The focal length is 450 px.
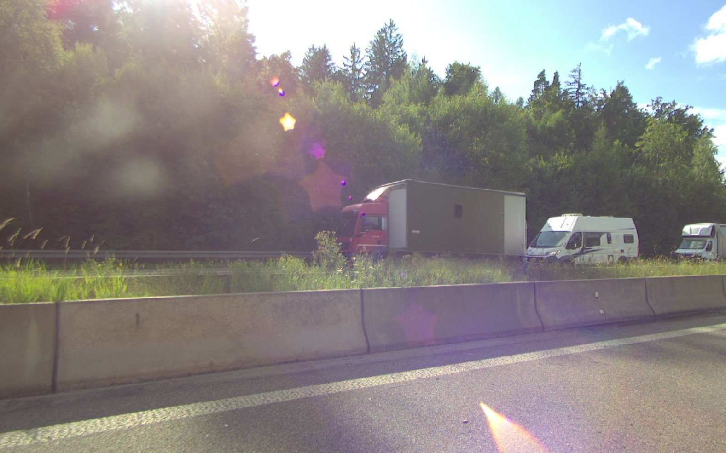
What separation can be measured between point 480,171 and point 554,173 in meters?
15.1

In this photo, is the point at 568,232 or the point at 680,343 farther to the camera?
the point at 568,232

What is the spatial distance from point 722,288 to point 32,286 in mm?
14400

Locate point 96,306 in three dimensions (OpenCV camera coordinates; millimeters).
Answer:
(-2809, 812, 4903)

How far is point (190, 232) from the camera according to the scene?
27.1 m

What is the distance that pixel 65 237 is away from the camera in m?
23.2

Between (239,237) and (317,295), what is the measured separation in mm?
21094

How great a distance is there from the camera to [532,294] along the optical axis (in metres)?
8.03

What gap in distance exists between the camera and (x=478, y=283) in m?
7.42

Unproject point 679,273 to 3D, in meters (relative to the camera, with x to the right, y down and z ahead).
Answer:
(7.55, 1.08, 10.43)

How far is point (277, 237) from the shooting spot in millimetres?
29654

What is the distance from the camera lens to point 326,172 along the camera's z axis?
98.3 ft

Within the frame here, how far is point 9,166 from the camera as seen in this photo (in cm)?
2210

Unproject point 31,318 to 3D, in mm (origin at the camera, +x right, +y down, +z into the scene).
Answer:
(-3274, 882, 4627)

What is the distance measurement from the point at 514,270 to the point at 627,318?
8.70 ft

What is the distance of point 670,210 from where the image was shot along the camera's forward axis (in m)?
47.6

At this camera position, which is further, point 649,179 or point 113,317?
point 649,179

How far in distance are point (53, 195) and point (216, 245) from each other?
9166mm

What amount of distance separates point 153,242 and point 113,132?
5667 millimetres

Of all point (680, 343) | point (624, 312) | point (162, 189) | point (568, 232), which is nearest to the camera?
point (680, 343)

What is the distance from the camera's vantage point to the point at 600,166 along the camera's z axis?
147ft

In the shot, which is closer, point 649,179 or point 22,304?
point 22,304

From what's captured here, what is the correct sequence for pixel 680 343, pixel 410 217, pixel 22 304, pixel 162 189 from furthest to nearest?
pixel 162 189 > pixel 410 217 > pixel 680 343 > pixel 22 304
